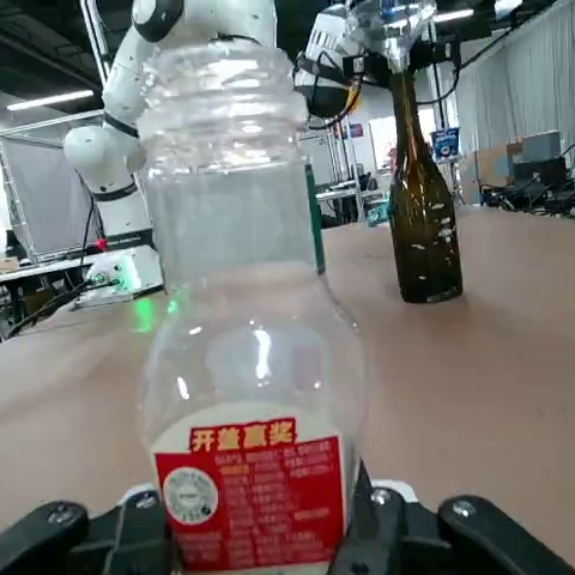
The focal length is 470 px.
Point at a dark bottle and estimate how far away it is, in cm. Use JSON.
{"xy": [422, 218], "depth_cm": 59.2}
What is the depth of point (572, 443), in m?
0.281
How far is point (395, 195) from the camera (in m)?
0.614
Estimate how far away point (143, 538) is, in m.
0.092
